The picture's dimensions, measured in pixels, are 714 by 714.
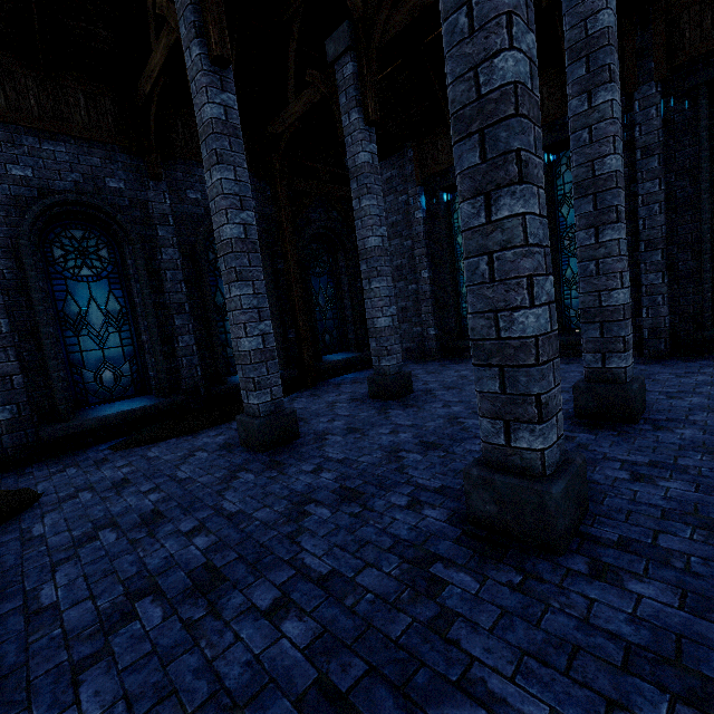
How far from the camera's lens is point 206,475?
4754 millimetres

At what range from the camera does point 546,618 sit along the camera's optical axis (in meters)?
2.03

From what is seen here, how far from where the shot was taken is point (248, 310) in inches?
207

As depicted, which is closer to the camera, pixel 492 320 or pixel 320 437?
pixel 492 320

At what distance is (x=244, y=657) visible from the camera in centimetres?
203

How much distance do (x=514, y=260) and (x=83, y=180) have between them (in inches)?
326

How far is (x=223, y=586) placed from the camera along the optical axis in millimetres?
2633

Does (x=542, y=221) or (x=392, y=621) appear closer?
(x=392, y=621)

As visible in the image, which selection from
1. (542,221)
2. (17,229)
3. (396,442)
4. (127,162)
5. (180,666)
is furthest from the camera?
(127,162)

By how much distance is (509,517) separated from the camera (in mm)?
2668

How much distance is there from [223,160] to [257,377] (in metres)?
3.12

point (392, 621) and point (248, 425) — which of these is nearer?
point (392, 621)

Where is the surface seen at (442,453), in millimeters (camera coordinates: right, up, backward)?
(1068, -1208, -4469)

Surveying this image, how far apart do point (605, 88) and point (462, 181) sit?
3.40 m

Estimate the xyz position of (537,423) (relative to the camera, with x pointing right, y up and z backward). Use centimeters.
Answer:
(127, -47, -252)

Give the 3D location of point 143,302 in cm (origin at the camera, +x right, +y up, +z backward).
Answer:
(-450, 114, -752)

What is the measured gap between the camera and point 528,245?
2383 mm

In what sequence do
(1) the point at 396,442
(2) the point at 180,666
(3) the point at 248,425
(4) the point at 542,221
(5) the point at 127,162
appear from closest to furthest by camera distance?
(2) the point at 180,666
(4) the point at 542,221
(1) the point at 396,442
(3) the point at 248,425
(5) the point at 127,162

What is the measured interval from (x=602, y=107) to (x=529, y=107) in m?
3.00

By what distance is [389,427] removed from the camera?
18.8 ft

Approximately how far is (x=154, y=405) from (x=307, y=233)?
6.08m

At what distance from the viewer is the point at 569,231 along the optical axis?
9.27 metres

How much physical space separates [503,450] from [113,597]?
10.3 ft
